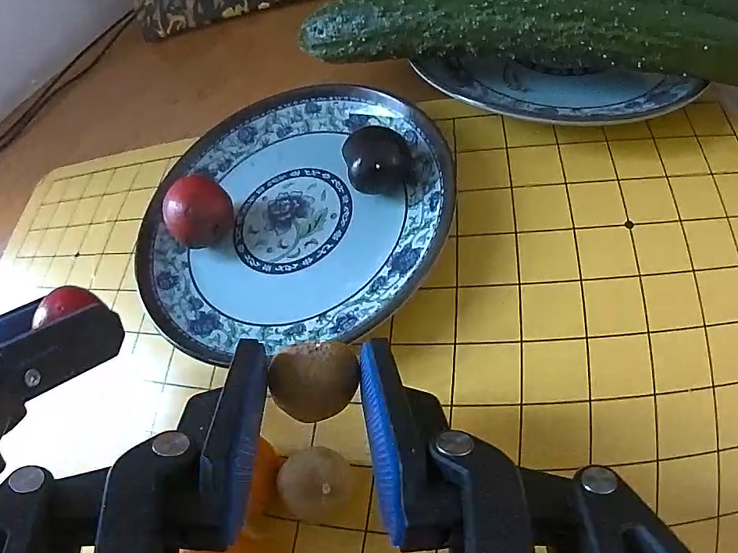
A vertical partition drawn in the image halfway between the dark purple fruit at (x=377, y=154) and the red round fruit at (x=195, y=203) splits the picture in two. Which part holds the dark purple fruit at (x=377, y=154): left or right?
right
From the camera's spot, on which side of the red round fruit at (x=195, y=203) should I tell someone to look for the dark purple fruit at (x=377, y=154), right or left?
right
